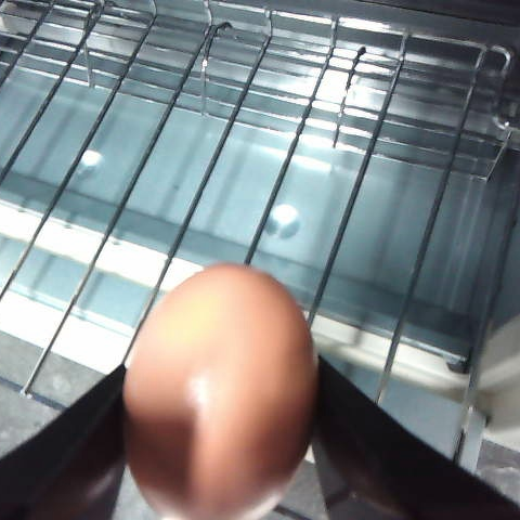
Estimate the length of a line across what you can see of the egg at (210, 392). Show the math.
Actual span ≈ 3.9 cm
Edges: (124, 392), (314, 392)
Span in the image = 314 − 124 = 190 px
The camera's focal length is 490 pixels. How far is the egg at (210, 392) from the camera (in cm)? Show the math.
Distance from the camera = focal length × actual span / span in the image = 490 × 3.9 / 190 = 10.1 cm
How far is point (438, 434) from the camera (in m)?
0.162
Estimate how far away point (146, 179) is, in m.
0.234
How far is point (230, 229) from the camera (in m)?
0.217
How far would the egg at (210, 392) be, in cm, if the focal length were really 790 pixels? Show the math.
Distance from the camera = focal length × actual span / span in the image = 790 × 3.9 / 190 = 16.2 cm
